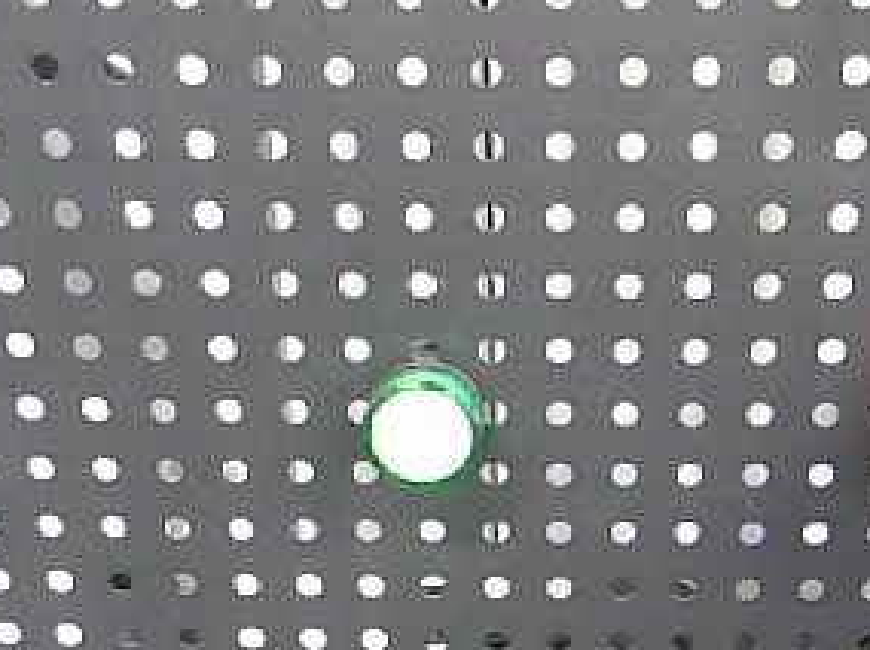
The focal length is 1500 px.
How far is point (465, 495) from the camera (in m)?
0.369
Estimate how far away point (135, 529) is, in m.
0.373
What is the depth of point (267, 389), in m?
0.356
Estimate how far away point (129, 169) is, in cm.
33.5
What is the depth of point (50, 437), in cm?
36.4
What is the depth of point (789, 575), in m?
0.373
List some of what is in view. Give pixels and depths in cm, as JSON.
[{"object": "green illuminated push button", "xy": [425, 425], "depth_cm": 34.6}]
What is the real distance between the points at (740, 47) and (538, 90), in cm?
4.4
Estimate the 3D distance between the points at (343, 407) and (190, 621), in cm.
7.2
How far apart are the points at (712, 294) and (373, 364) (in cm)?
8.1
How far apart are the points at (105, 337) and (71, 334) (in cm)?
0.8
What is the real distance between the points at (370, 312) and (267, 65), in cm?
5.8
